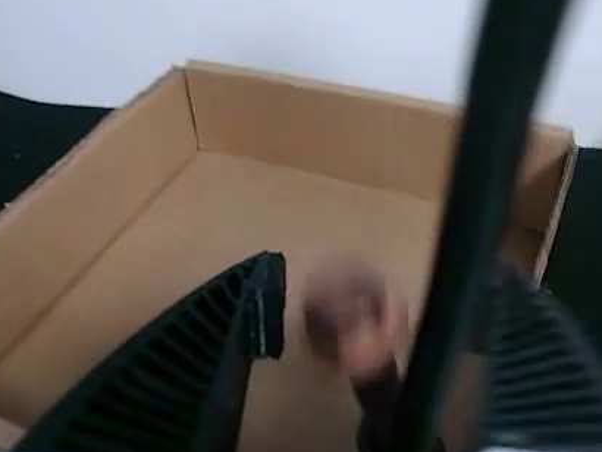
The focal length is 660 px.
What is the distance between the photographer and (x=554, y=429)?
86mm

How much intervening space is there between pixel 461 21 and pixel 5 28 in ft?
0.698

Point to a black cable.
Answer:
(505, 119)

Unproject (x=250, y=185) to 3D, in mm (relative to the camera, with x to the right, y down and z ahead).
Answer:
(-22, -17, 284)

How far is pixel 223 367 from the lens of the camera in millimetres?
105

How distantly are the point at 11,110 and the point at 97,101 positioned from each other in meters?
0.045

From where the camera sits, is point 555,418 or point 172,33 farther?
point 172,33

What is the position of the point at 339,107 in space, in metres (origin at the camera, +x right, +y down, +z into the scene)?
(0.015, -0.046, 0.256)

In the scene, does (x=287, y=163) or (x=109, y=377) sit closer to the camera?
(x=109, y=377)

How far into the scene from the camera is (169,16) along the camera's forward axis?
0.951ft

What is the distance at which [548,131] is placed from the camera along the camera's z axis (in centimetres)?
23.1

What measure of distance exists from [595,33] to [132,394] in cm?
23.2

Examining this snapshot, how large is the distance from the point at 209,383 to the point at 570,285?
0.174 meters

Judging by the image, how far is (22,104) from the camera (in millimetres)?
341

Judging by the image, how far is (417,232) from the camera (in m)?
0.255

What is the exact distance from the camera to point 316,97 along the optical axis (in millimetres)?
258

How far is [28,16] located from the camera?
0.306 m
